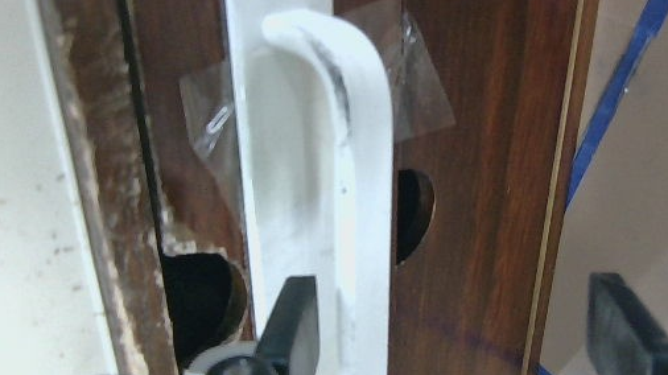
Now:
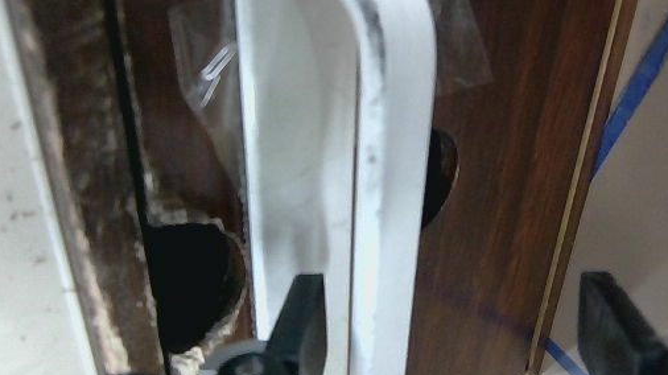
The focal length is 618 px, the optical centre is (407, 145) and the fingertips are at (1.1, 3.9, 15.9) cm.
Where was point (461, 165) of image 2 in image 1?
[437, 200]
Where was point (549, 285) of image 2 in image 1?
[534, 311]
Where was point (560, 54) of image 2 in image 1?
[522, 99]
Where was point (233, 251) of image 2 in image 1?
[235, 276]
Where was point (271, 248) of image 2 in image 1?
[267, 274]
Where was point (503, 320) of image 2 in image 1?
[491, 345]
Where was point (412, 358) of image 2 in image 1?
out of view
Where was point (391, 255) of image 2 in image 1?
[366, 273]
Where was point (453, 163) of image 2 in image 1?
[430, 198]
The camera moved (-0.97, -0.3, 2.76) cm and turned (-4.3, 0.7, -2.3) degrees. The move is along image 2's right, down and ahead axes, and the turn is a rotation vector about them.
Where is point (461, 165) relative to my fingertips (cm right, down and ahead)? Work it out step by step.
In image 1: (437, 200)
Lens distortion: small
Without the rotation = (437, 200) rotated by (4.3, -0.7, 2.3) degrees = (428, 154)
Parallax in x = 428 - 461 = -33 px
Pixels from centre = 428 - 407 = 21 px
Depth = (focal length × move right - pixels from centre × move ahead) / parallax = (618 × (-0.97) - 21 × 2.76) / (-33) = (-599.46 - 57.96) / (-33) = -657.42 / (-33) = 19.9 cm
Right of the camera = (x - centre x) × depth / focal length = (461 - 407) × 19.9 / 618 = 1.7 cm
Down from the camera = (y - centre y) × depth / focal length = (165 - 145) × 19.9 / 618 = 0.6 cm
Offset = (right, down, depth) - fingertips = (1.7, 0.6, 19.9) - (1.1, 3.9, 15.9) = (0.6, -3.3, 4.0) cm
Would closing now pinch that exact spot? no
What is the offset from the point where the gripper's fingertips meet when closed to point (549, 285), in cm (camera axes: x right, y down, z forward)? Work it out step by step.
In image 1: (534, 311)
Lens distortion: small
Without the rotation = (534, 311) rotated by (4.3, -0.7, 2.3) degrees = (518, 267)
Parallax in x = 518 - 549 = -31 px
Pixels from centre = 518 - 407 = 111 px
Depth = (focal length × move right - pixels from centre × move ahead) / parallax = (618 × (-0.97) - 111 × 2.76) / (-31) = (-599.46 - 306.36) / (-31) = -905.82 / (-31) = 29.2 cm
Right of the camera = (x - centre x) × depth / focal length = (549 - 407) × 29.2 / 618 = 6.7 cm
Down from the camera = (y - centre y) × depth / focal length = (285 - 145) × 29.2 / 618 = 6.6 cm
Offset = (right, down, depth) - fingertips = (6.7, 6.6, 29.2) - (1.1, 3.9, 15.9) = (5.6, 2.7, 13.3) cm
Would closing now pinch that exact spot? no
